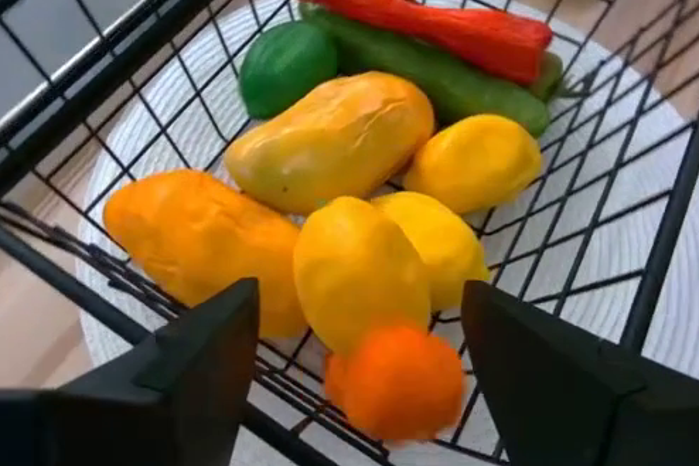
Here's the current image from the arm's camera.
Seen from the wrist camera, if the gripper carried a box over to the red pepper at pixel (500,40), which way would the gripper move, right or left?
Right.
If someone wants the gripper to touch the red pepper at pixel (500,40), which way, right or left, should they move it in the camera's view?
Right.
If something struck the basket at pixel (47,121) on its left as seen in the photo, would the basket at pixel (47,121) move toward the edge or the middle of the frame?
The middle.
